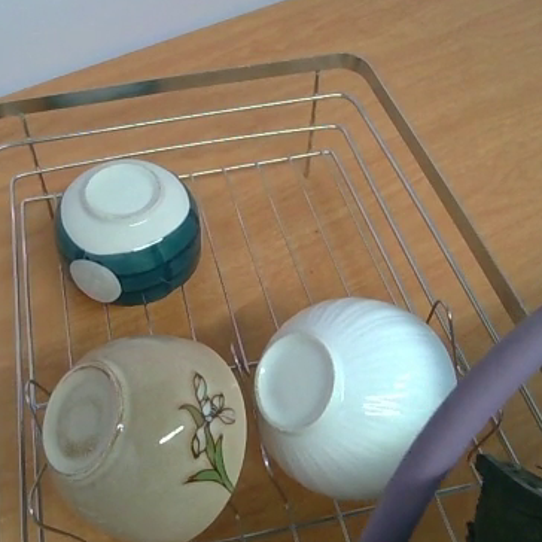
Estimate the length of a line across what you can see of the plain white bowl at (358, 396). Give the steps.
True size ≈ 11.0 cm
Opposite edges: (286, 472), (400, 308)
Apparent size = √((400 - 286)² + (472 - 308)²) = 200 px
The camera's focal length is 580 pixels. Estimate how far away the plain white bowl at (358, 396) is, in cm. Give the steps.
Distance from the camera = focal length × true size / apparent size = 580 × 11.0 / 200 = 31.9 cm
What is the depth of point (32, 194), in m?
0.536
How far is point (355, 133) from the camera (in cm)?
57.0
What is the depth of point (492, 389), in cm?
9.0
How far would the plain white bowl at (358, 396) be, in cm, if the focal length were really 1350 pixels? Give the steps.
Distance from the camera = focal length × true size / apparent size = 1350 × 11.0 / 200 = 74.2 cm
